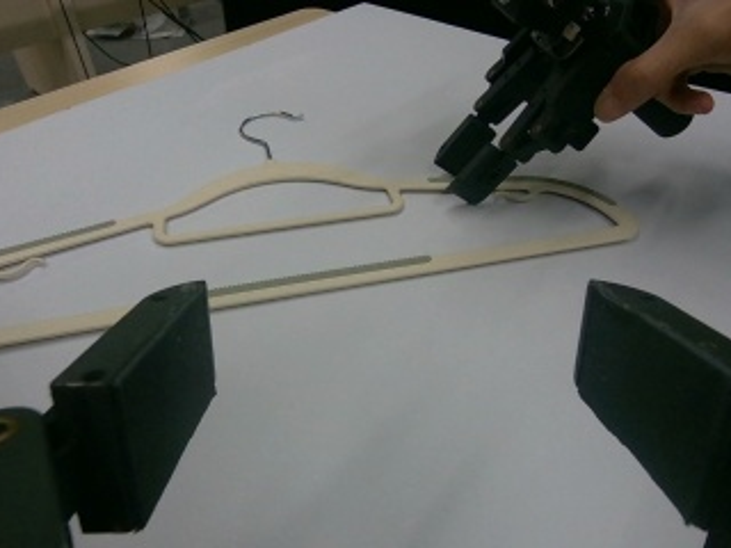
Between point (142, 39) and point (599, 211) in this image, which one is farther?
point (142, 39)

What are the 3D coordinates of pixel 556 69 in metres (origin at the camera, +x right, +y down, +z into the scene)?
(0.105, -0.113, 0.274)

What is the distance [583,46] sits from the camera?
26.0 cm

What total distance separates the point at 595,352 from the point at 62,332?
0.791 feet

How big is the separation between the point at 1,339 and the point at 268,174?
184 mm

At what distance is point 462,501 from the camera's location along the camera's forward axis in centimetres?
19.0

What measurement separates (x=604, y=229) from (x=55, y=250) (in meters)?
0.331

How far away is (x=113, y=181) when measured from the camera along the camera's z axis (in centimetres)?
33.6

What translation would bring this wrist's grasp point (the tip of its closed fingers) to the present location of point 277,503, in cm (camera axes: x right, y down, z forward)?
(-4.1, 8.0, 7.3)

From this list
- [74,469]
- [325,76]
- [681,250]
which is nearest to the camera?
[74,469]

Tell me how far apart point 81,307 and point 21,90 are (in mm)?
2115

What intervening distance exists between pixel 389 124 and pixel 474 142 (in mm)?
100

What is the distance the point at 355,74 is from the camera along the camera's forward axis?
47.5 centimetres

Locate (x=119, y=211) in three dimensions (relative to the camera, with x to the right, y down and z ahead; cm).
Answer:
(-15.7, -4.0, 31.3)

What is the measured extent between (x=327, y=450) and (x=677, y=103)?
0.276 metres

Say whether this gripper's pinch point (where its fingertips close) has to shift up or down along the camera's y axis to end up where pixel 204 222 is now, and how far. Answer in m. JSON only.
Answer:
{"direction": "up", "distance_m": 0.040}

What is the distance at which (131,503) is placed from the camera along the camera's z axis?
0.227 ft

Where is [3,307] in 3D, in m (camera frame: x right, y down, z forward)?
(-0.189, 0.017, 0.253)

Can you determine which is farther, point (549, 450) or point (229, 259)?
point (229, 259)

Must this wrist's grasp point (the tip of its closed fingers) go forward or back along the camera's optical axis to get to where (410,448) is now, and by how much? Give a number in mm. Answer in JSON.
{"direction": "forward", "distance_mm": 91}

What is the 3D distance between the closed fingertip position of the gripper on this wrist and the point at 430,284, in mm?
163

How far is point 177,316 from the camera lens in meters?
0.083

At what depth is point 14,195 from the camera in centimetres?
32.3

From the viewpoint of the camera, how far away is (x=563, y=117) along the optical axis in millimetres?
267

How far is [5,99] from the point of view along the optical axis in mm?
1778

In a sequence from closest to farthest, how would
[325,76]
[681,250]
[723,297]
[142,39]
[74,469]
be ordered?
1. [74,469]
2. [723,297]
3. [681,250]
4. [325,76]
5. [142,39]

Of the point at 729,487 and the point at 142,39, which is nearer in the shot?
the point at 729,487
